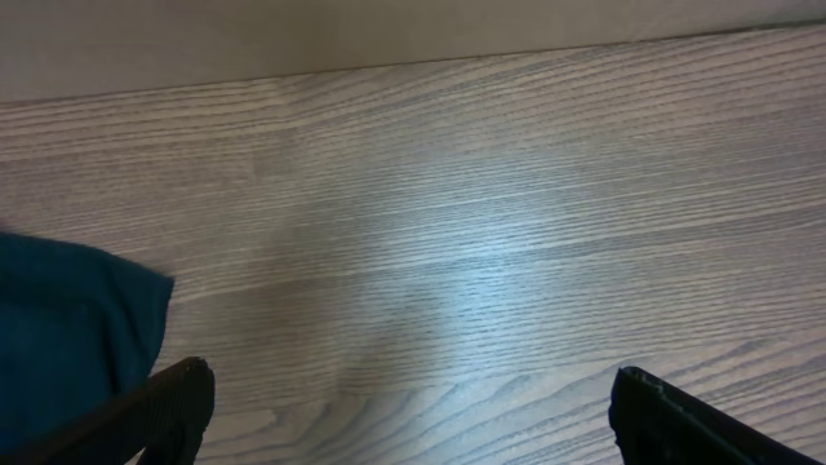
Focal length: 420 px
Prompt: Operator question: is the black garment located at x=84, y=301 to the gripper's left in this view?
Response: yep

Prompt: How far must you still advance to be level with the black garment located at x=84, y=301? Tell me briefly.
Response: Still 6.7 inches.

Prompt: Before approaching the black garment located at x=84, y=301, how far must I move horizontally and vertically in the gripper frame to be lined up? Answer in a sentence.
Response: It's 9.2 inches left and 3.9 inches down.

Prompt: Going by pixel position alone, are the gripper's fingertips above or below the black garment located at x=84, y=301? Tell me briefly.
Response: In the image, the gripper's fingertips are below the black garment located at x=84, y=301.

